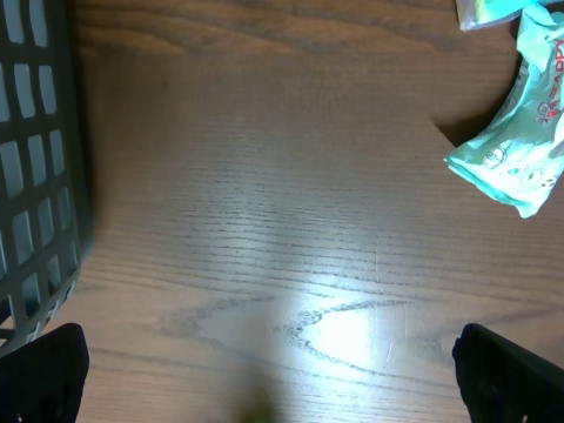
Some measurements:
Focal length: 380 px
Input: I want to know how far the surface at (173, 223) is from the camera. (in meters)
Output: around 0.291 meters
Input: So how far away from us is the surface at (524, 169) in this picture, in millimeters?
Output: around 226 millimeters
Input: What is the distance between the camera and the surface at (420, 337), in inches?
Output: around 12.2 inches
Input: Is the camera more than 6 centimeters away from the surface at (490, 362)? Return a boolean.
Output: true
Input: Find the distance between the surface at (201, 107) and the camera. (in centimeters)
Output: around 26.2 centimeters
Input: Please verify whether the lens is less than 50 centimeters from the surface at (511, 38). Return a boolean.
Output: true
